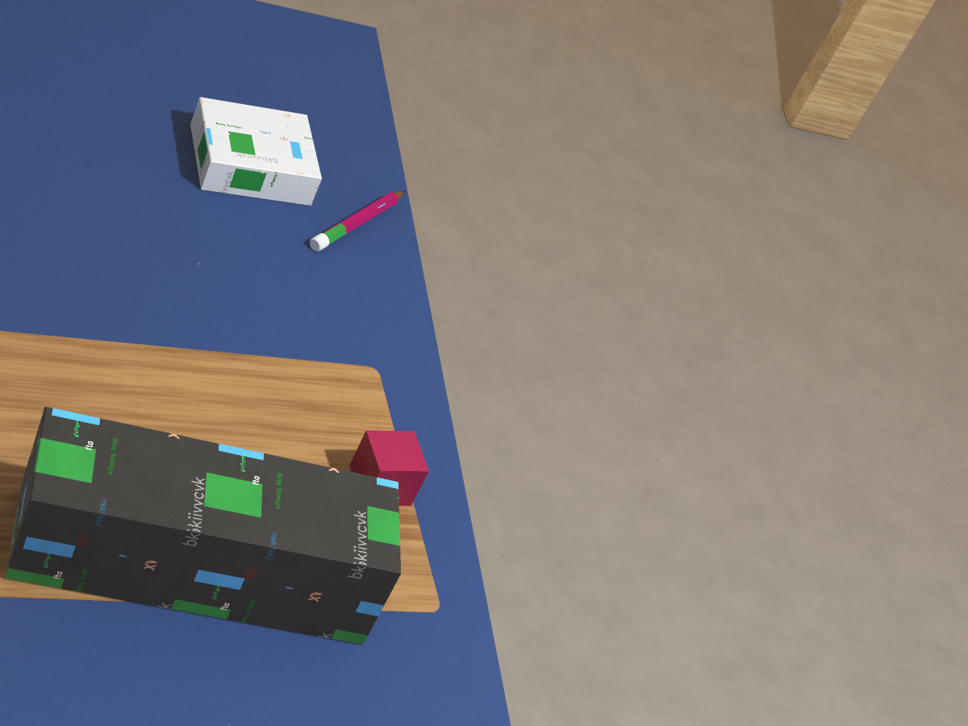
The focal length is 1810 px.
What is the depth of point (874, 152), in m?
3.176
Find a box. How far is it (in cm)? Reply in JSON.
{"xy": [205, 528], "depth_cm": 98.0}
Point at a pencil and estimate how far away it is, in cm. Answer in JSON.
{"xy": [354, 221], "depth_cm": 131.5}
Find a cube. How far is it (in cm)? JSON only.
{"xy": [392, 461], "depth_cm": 112.1}
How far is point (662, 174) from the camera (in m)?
2.872
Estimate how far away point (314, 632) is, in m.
1.042
